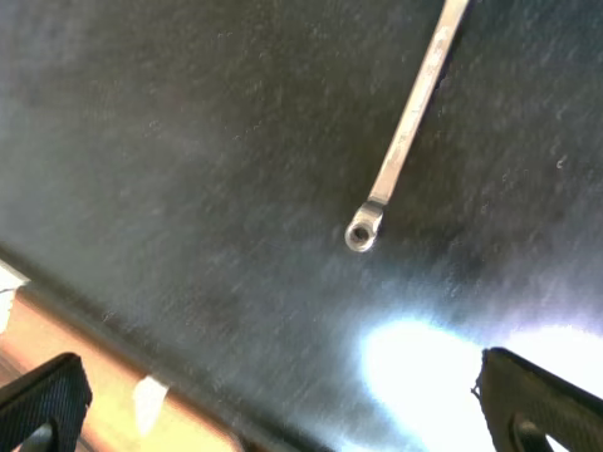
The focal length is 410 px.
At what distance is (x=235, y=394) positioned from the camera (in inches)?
11.87

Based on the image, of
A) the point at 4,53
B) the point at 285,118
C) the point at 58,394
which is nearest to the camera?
the point at 58,394

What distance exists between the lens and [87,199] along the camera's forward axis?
1.174 ft

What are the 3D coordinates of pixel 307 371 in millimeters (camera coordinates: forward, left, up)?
(283, -3, -101)

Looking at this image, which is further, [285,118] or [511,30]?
[285,118]

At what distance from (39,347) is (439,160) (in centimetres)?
37.4

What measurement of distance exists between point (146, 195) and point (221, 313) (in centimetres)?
11.9

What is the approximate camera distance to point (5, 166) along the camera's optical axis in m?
0.397

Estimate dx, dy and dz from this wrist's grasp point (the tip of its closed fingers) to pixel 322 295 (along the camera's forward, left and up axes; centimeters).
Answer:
(18.5, -2.0, -1.2)

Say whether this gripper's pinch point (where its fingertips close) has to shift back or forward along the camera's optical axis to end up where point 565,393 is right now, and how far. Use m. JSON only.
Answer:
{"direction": "back", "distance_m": 0.025}

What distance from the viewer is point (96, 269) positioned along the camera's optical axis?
1.155 ft

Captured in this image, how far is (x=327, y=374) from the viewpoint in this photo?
0.279 m

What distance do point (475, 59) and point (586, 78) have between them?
58mm

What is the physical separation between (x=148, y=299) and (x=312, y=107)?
0.665 ft

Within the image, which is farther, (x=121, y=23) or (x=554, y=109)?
(x=121, y=23)

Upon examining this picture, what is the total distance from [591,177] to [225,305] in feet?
0.801

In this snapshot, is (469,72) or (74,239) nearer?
(469,72)

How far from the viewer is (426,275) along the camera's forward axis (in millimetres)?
259

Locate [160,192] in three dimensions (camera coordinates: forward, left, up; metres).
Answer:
(0.330, 0.117, 0.028)

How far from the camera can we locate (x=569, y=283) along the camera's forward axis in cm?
23.4

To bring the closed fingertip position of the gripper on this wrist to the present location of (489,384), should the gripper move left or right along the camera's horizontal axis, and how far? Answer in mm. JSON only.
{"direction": "right", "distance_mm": 47}

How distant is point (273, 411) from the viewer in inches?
11.45

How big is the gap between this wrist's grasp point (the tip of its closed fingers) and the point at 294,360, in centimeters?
20.0

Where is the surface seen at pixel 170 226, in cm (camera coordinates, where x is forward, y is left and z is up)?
(32.6, 10.8, -0.1)

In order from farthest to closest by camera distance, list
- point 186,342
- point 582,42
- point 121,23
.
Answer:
point 121,23
point 186,342
point 582,42

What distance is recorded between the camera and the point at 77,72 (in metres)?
0.364

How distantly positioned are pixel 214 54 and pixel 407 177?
0.585 ft
